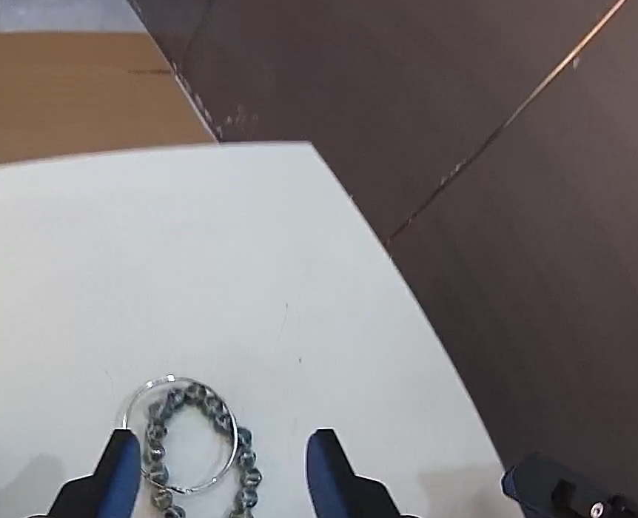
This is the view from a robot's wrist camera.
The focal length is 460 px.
Seen from the camera, point (429,502) lies at a depth of 0.230 metres.
Seen from the camera, point (166,138) lies at a depth of 0.968 metres.
Seen from the camera, point (381,286) lies at a depth of 0.308 metres.
